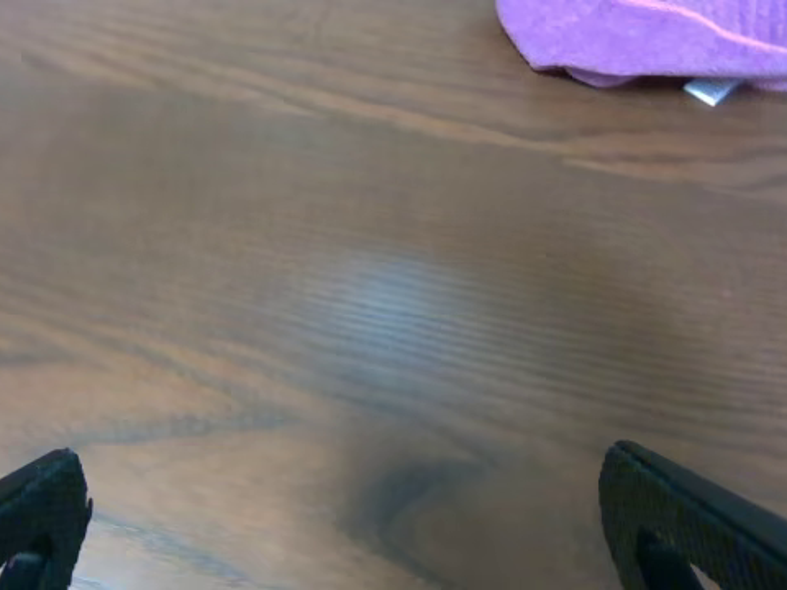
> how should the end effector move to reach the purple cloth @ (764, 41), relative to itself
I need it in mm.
243 mm right, 77 mm up and 259 mm forward
